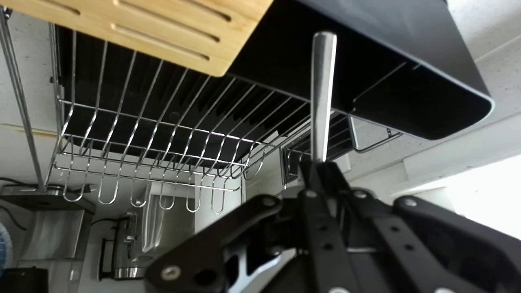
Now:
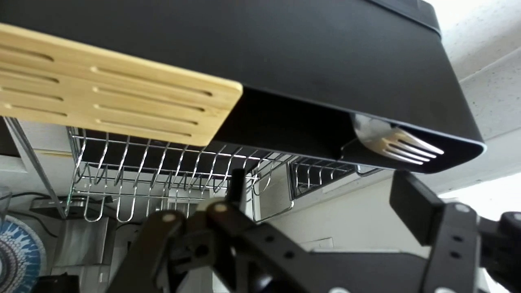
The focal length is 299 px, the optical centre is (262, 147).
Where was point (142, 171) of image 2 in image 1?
[128, 151]
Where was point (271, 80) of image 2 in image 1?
out of view
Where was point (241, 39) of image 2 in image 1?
out of view
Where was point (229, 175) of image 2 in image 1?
[220, 159]
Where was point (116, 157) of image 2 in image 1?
[104, 130]
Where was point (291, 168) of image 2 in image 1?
[284, 153]
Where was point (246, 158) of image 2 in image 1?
[240, 139]
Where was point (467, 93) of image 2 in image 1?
hidden
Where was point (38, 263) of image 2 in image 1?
[3, 257]
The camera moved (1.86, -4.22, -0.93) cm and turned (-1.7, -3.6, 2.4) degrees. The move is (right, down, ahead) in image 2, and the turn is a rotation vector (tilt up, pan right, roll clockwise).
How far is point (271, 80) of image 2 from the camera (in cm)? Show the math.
Same point in image 1: out of view, so can't triangulate
Depth by eye ≈ 13.6 cm
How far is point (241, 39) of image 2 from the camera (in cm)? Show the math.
Same point in image 1: out of view, so can't triangulate
Depth by eye ≈ 13.9 cm
